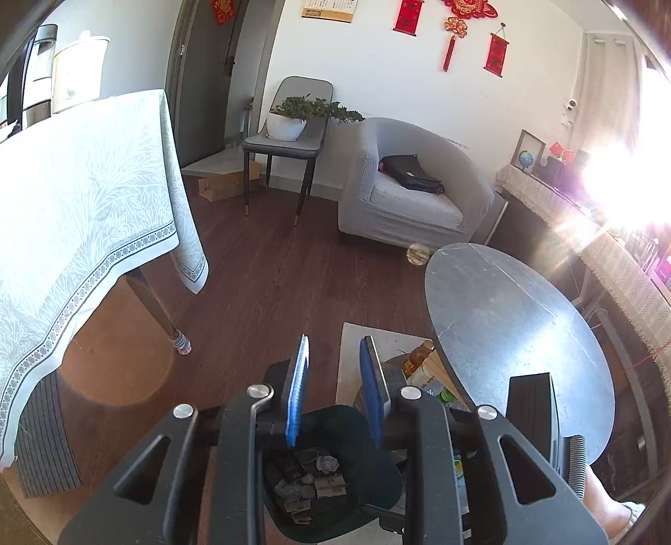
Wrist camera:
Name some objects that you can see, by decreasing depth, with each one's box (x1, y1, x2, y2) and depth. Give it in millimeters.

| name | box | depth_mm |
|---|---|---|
| cardboard box | [198, 161, 261, 202] | 1450 |
| black bag | [380, 155, 445, 195] | 1266 |
| small blue globe | [518, 150, 534, 168] | 1261 |
| gray chair | [242, 76, 333, 226] | 1207 |
| potted green plant | [267, 95, 364, 141] | 1138 |
| gray chair | [338, 118, 494, 251] | 1106 |
| brown bottle | [403, 340, 434, 379] | 616 |
| dark green trash bin | [263, 405, 403, 543] | 400 |

